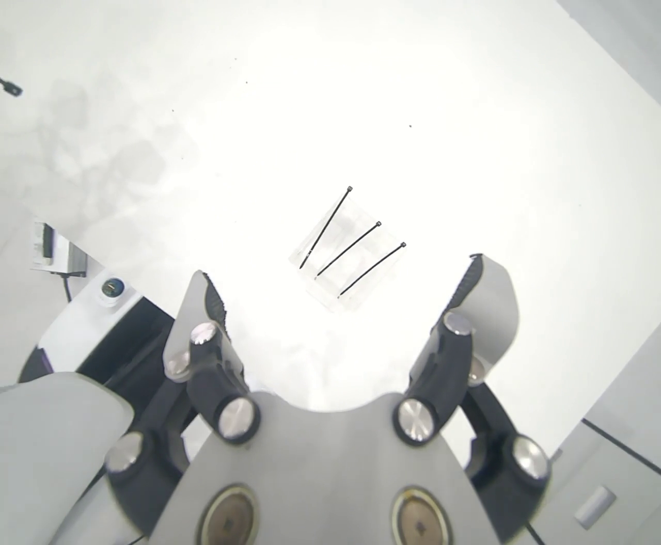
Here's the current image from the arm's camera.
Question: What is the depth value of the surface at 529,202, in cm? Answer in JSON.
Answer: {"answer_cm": 29.2}

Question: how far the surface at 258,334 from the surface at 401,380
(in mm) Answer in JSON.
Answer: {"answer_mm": 191}

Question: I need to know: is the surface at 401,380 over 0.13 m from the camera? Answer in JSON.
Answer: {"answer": true}

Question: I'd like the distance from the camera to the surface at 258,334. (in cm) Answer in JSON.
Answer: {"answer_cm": 28.8}

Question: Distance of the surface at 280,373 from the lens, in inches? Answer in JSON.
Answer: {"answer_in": 11.6}

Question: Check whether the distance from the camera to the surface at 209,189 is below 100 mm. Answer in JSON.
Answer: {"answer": false}

